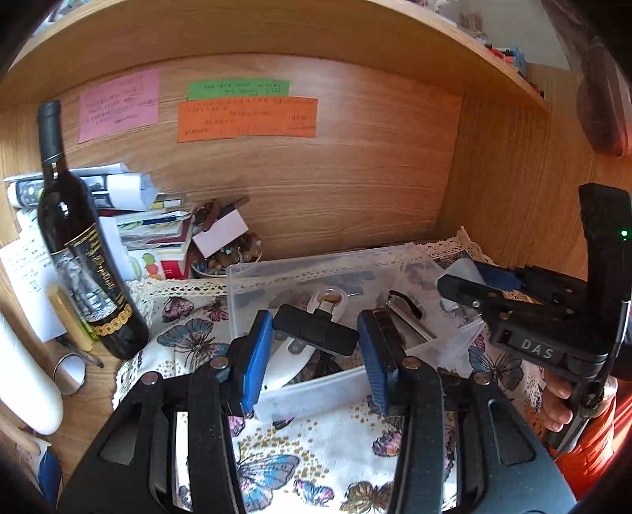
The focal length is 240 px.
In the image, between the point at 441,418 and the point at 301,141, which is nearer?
the point at 441,418

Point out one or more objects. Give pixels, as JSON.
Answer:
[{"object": "clear plastic bin", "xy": [316, 386]}, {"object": "wine bottle", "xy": [79, 253]}]

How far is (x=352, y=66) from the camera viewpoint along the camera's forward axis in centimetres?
29.2

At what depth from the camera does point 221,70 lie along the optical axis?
242 millimetres

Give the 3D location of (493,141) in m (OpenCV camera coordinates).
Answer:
(0.335, -0.215, 0.330)

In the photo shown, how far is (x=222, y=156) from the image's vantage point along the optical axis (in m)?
0.317

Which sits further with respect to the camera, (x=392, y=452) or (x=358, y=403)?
(x=358, y=403)

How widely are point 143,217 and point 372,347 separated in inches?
10.85

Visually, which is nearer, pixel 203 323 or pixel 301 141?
pixel 203 323

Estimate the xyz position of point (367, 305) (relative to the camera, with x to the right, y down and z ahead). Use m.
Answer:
(0.071, 0.068, 0.328)

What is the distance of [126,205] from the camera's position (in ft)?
0.666

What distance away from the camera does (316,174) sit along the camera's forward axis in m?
0.383

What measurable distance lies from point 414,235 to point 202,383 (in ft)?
1.760

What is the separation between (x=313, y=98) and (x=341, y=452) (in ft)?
1.425

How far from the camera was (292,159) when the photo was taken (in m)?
0.356

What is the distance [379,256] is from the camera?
411mm

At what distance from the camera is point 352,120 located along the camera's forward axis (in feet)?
1.139

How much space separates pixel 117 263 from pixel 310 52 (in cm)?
36.7
